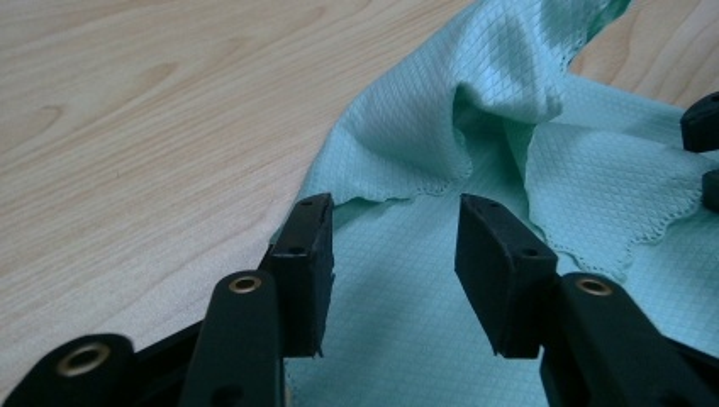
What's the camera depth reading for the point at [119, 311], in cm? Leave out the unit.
12.0

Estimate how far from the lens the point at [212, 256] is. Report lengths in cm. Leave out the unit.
13.1

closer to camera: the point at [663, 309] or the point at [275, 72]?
point at [663, 309]

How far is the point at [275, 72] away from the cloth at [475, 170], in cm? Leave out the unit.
10.4

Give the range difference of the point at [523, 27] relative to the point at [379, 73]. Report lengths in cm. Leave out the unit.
-5.9

